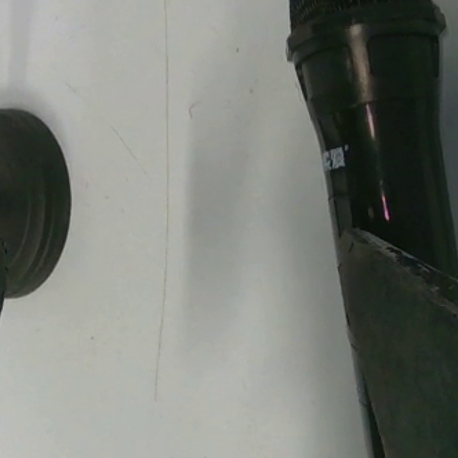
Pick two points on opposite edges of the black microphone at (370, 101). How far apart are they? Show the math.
True size ≈ 4.0 cm
Edges: (307, 105), (439, 97)
Size in pixels = √((439 - 307)² + (105 - 97)²) = 132 px
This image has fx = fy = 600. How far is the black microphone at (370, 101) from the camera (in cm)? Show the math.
Depth = focal length · true size / size in pixels = 600 · 4.0 / 132 = 18.2 cm
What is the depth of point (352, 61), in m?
0.18
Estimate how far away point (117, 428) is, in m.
0.29
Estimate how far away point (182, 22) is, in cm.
27.6
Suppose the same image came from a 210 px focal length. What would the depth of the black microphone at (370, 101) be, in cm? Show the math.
Depth = focal length · true size / size in pixels = 210 · 4.0 / 132 = 6.4 cm
